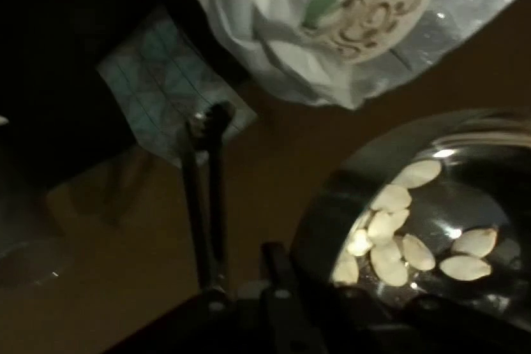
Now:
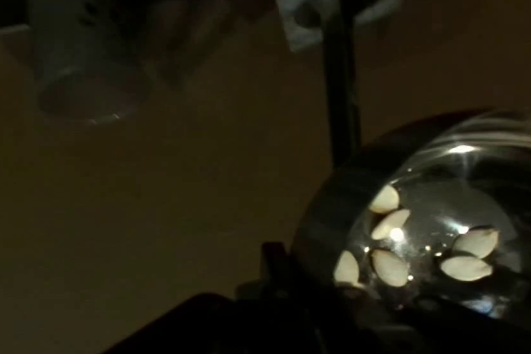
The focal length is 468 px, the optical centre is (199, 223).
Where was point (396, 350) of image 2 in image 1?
on the gripper
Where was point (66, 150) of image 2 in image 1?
[46, 306]
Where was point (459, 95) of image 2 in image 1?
[349, 155]
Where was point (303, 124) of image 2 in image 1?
[226, 222]
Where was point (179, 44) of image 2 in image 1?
[112, 194]
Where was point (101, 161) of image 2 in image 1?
[75, 306]
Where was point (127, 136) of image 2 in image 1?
[90, 279]
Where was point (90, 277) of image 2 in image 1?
out of view
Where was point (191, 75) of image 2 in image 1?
[127, 214]
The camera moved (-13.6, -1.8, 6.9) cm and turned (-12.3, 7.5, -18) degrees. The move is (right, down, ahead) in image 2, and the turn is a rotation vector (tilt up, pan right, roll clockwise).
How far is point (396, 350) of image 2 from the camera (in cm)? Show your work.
In image 1: it moves with the camera, so can't triangulate
Depth by eye ~ 9.5 cm
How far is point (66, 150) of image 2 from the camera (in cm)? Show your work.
In image 1: (46, 306)
Lens distortion: small
Corrected for the turn = (46, 306) rotated by (12.3, -7.5, 18) degrees = (-27, 144)
Disparity in x = -27 - 66 = -93 px
Pixels from centre = -27 - 199 = -226 px
Depth = (focal length * move right - pixels from centre * move ahead) / disparity = (468 * (-13.6) - (-226) * 6.9) / (-93) = (-6364.8 - (-1559.4)) / (-93) = -4805.4 / (-93) = 51.7 cm
